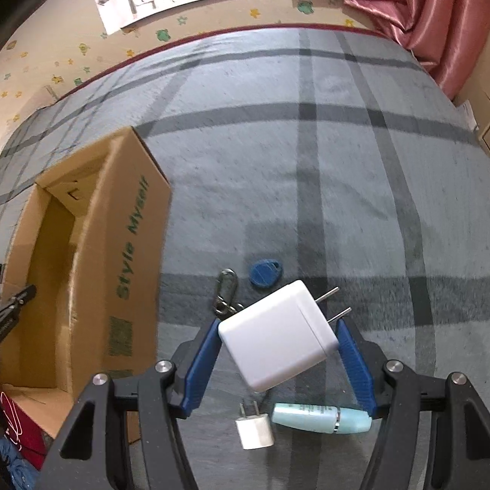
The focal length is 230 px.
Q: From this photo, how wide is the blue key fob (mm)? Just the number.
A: 32
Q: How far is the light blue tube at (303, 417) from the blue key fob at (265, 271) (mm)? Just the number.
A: 142
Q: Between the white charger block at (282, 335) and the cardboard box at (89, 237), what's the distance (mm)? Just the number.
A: 153
